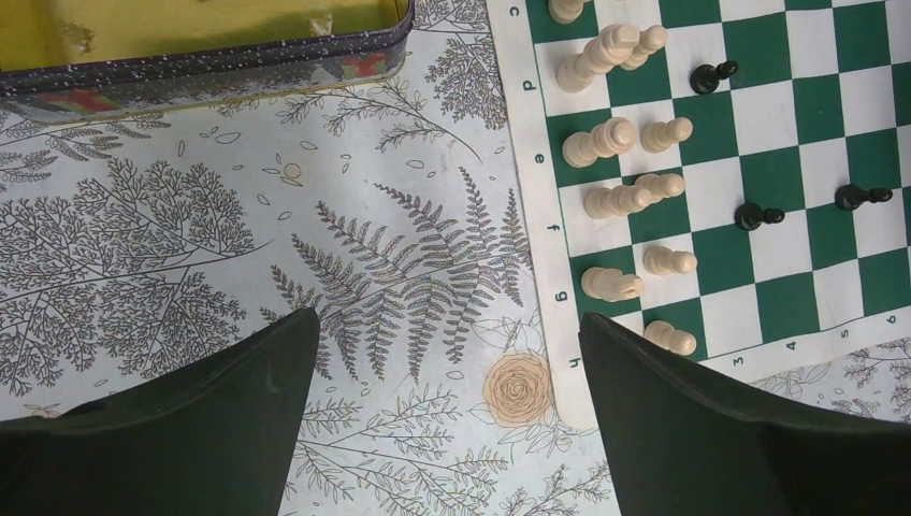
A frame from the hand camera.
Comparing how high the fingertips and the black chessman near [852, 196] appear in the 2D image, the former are lower.
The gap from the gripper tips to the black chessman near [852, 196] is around 0.267 m.
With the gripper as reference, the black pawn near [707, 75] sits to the right.
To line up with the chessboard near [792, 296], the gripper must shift right.
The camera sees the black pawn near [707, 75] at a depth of 0.244 m.
